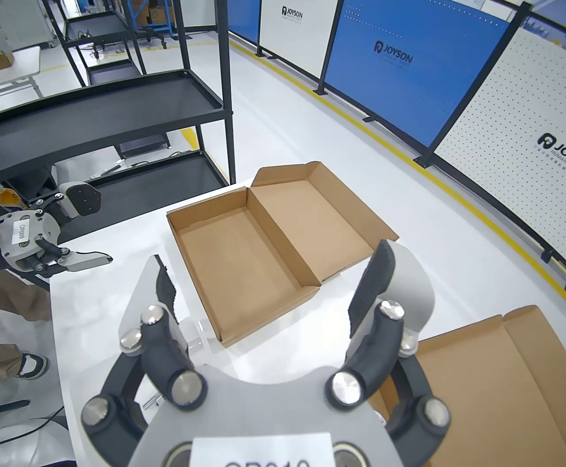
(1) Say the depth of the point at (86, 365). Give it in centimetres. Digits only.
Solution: 36.5
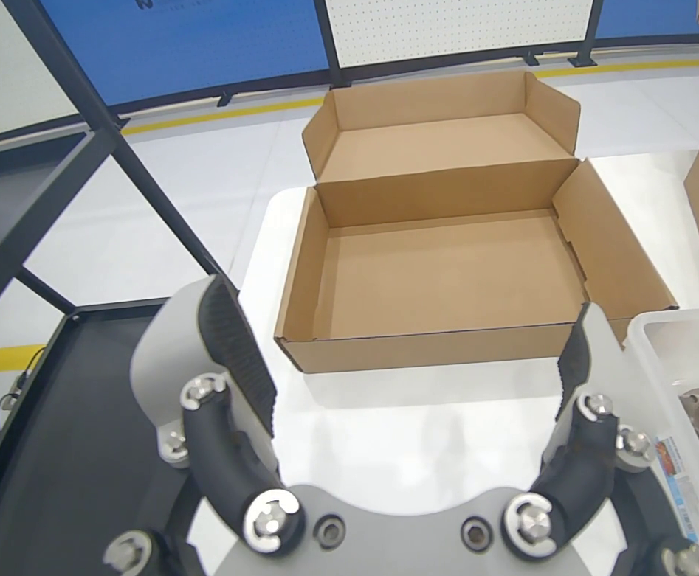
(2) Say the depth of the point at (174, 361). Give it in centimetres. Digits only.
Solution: 8.8
